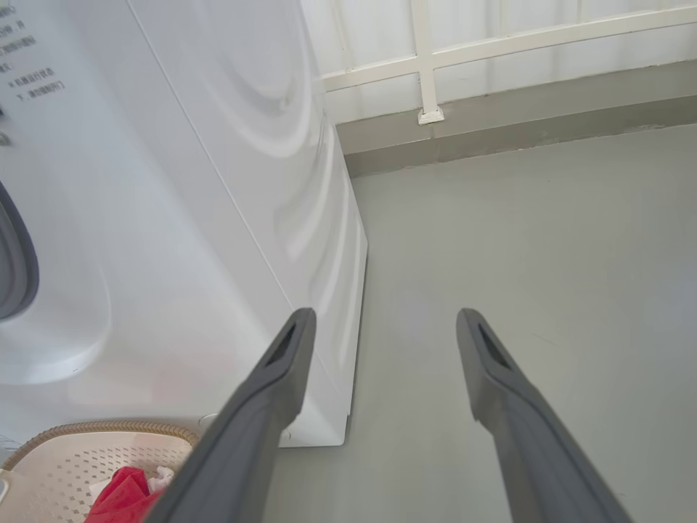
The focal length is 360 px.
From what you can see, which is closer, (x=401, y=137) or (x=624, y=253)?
(x=624, y=253)

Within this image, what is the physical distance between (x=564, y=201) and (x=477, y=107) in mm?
412

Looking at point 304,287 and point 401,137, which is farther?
point 401,137

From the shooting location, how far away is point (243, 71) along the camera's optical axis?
0.30 metres

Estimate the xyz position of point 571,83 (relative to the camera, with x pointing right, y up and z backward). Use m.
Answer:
(0.597, 0.477, -0.901)

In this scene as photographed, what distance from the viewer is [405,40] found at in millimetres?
858

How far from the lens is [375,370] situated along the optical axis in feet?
1.73

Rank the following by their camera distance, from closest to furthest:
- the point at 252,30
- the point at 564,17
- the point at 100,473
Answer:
the point at 252,30 → the point at 100,473 → the point at 564,17

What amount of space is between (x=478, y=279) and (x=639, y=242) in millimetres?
271

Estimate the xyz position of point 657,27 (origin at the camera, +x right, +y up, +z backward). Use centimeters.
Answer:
(70.7, 53.9, -73.6)

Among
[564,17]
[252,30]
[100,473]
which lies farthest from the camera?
[564,17]

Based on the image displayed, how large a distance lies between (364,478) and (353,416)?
78 millimetres

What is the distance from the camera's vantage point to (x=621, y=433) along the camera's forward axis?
371 millimetres

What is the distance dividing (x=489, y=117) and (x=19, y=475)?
1.07 meters

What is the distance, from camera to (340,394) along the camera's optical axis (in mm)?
436

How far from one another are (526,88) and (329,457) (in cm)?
102.3

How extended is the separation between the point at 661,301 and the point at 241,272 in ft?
1.84

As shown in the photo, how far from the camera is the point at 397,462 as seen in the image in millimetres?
425

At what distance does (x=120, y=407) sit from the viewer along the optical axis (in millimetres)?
411

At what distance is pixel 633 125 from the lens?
77.1cm

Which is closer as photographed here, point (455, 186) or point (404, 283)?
point (404, 283)

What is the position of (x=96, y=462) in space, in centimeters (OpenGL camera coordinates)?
(-32.3, -25.8, -46.8)

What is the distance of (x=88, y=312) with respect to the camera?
32.1 centimetres
